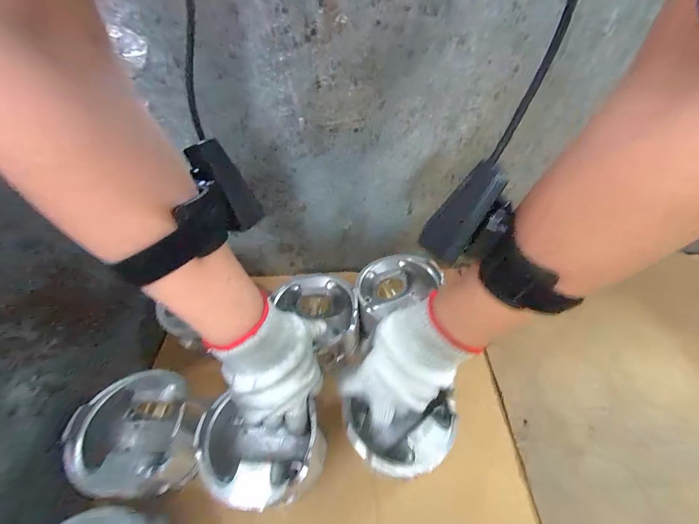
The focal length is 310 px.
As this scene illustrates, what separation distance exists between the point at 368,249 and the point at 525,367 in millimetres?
267

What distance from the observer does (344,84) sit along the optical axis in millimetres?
313

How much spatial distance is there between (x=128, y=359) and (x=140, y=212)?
1.076 feet

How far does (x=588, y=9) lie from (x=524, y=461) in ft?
1.451

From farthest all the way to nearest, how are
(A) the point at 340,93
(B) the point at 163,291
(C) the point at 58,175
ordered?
(A) the point at 340,93
(B) the point at 163,291
(C) the point at 58,175

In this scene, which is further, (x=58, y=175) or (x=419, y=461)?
(x=419, y=461)

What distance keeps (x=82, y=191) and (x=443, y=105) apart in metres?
0.320

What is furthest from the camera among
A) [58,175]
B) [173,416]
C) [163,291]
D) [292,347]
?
[173,416]

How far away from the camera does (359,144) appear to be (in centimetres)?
36.1

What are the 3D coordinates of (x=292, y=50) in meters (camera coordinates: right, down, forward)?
(-0.054, -0.201, 0.290)

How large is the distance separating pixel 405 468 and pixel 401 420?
0.038 metres

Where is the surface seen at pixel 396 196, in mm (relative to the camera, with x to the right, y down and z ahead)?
(65, -90, 417)

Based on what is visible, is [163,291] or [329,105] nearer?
[163,291]

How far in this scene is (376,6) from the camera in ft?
0.874

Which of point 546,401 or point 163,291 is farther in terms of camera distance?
point 546,401

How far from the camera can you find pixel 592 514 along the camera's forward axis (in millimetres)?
299

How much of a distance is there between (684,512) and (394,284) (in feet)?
1.192

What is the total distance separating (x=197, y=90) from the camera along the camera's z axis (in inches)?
12.11

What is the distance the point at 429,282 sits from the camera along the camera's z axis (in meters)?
0.408

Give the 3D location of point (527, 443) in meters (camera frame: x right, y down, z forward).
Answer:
(0.199, 0.202, 0.340)

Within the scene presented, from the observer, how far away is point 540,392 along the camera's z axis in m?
0.365

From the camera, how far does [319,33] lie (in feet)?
0.919

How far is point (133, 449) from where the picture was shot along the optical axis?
0.337 metres
